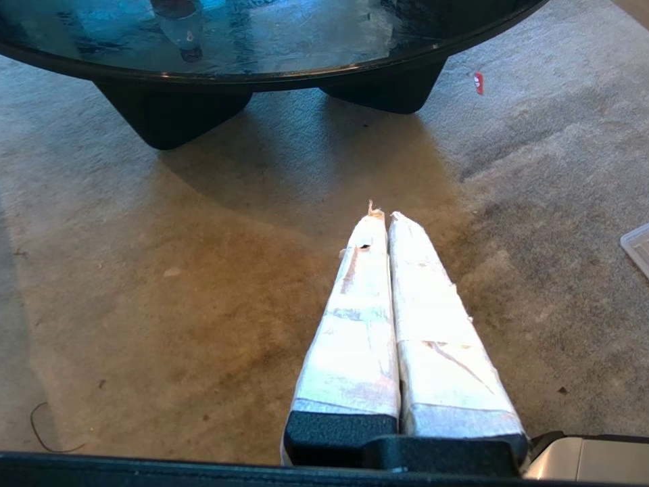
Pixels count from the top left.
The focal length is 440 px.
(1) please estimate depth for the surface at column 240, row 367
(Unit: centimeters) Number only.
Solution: 70.1
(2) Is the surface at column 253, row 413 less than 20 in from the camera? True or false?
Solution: false
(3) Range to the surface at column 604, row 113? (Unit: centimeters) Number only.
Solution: 95.8
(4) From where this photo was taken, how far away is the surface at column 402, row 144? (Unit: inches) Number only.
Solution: 35.8
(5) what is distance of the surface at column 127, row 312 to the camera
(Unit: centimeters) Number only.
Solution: 74.1
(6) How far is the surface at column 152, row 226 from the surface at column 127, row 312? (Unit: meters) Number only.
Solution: 0.165
